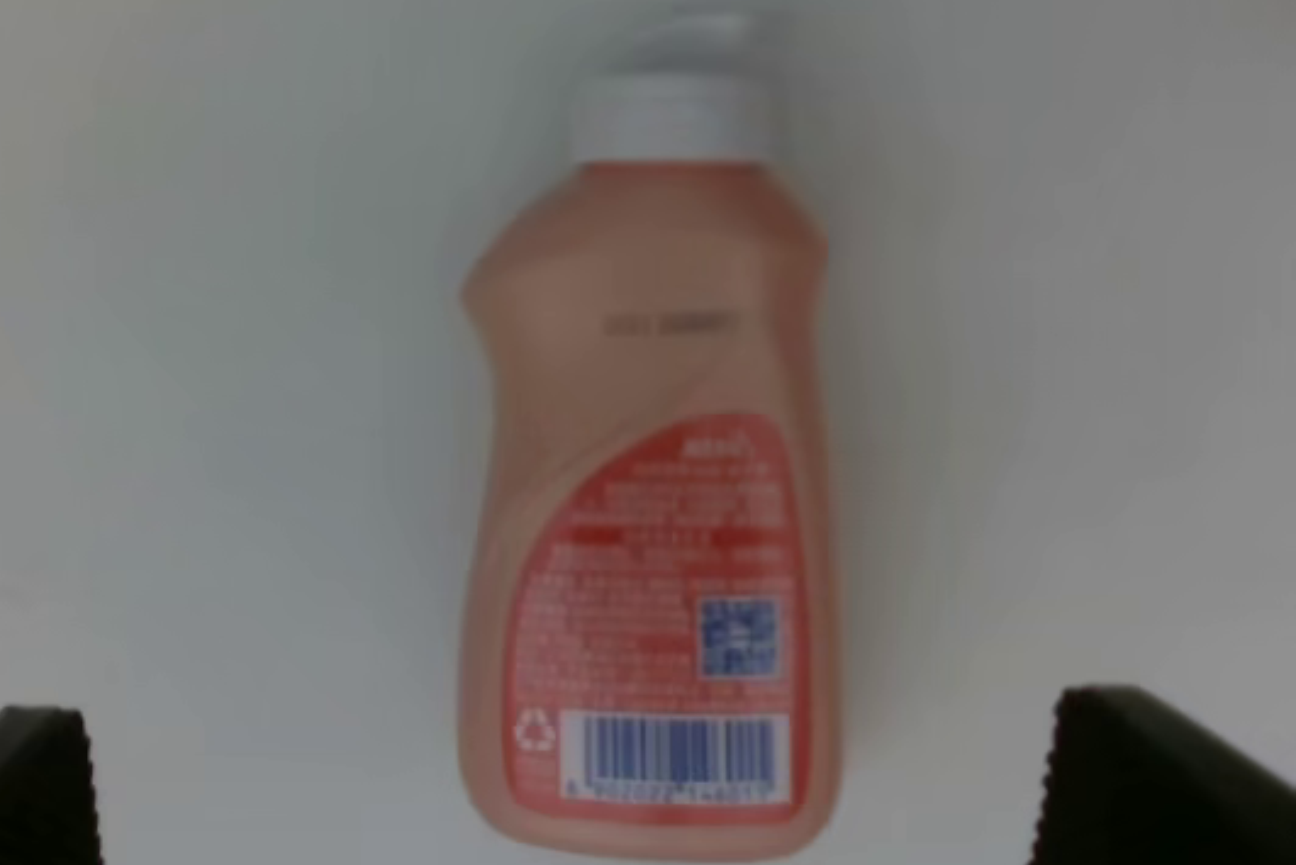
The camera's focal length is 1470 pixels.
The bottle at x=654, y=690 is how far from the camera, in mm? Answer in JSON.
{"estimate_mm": 208}
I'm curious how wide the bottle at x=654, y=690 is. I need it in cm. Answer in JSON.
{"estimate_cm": 4.8}
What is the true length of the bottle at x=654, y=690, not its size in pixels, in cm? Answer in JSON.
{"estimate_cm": 12.6}
